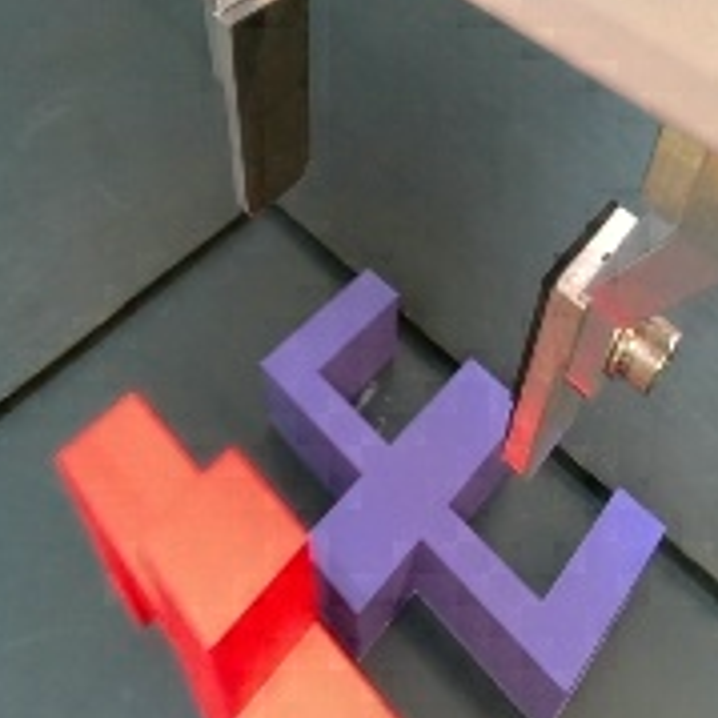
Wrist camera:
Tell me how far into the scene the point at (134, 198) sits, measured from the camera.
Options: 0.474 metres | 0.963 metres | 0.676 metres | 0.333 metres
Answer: 0.333 metres
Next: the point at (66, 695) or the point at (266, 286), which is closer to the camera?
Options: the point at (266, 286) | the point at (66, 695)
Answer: the point at (66, 695)
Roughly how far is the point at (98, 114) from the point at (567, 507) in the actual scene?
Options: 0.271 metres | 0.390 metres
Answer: 0.271 metres
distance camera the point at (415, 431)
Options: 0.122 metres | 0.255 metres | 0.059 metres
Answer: 0.255 metres
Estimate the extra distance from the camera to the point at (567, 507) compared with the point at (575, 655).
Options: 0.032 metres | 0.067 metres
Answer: 0.067 metres
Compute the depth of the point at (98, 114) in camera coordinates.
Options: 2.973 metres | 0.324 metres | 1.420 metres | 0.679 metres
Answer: 0.324 metres
